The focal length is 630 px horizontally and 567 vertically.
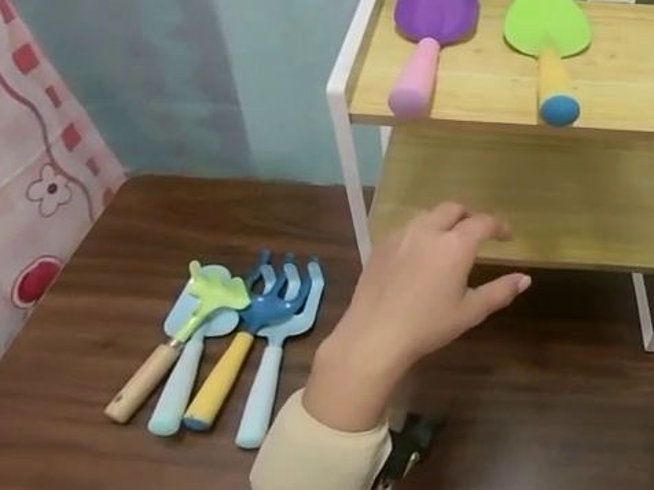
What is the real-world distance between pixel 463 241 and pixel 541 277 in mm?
350

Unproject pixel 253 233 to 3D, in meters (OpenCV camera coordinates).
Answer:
(-0.086, -0.018, 0.824)

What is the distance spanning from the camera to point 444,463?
59.6 cm

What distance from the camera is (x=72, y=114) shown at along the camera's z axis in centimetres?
78.9

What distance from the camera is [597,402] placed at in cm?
60.0

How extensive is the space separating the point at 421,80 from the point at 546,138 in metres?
0.272

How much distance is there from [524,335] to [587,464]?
0.518ft

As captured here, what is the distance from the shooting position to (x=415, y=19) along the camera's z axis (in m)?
0.493

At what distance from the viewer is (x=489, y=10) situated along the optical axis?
49.7 centimetres

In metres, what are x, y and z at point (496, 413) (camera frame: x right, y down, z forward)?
(0.162, 0.179, 0.615)

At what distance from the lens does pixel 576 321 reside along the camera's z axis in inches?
26.39

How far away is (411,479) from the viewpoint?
0.598 metres

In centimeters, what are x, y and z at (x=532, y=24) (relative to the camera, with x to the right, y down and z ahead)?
(16.1, -19.6, 46.9)

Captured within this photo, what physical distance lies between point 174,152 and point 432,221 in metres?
0.553

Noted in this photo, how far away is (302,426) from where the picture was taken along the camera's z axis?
36.8 centimetres

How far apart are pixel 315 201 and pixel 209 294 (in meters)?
0.191

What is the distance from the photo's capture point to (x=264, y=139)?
0.808 metres

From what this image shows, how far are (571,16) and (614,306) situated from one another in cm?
37.0
